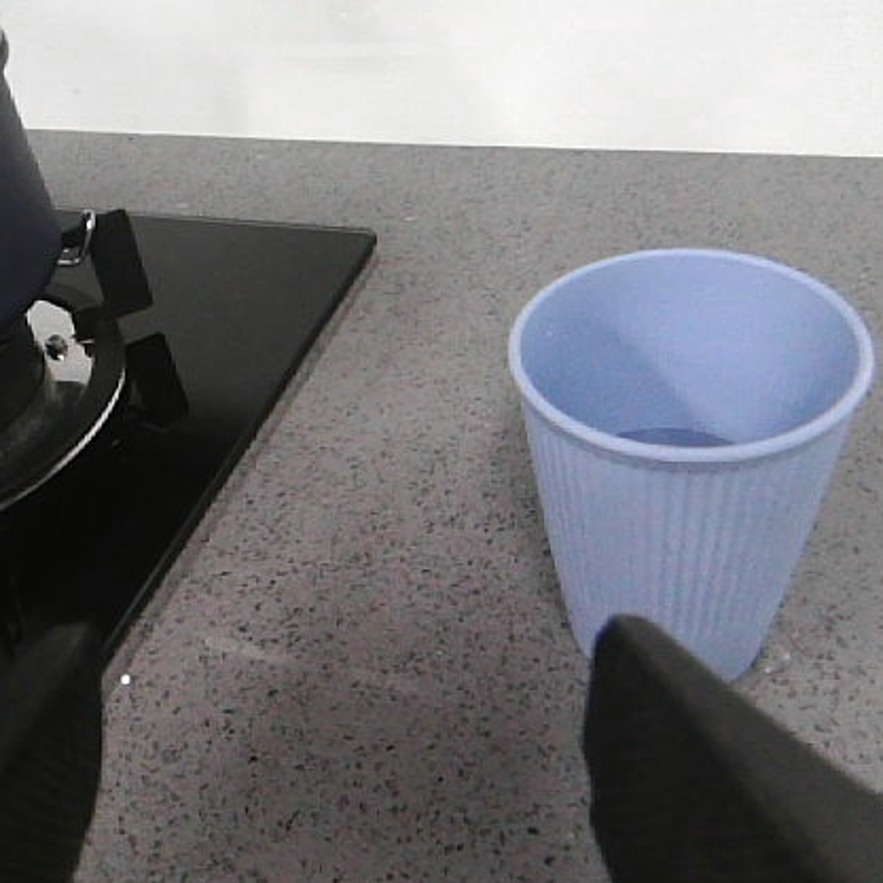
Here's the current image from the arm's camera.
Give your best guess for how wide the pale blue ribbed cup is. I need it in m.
0.075 m.
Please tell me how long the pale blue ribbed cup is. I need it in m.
0.115 m.
